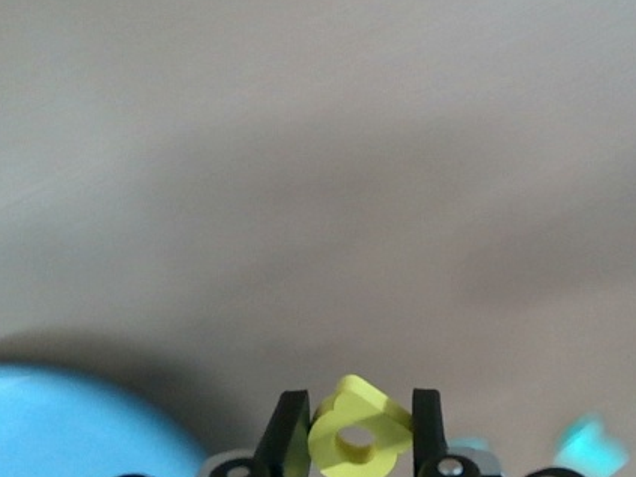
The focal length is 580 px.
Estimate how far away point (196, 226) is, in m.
0.23
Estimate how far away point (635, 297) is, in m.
0.24
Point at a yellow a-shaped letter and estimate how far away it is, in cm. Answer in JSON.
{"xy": [358, 437], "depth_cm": 15.6}
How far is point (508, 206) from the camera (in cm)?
23.1
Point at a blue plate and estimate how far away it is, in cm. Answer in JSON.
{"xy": [17, 453], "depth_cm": 25.3}
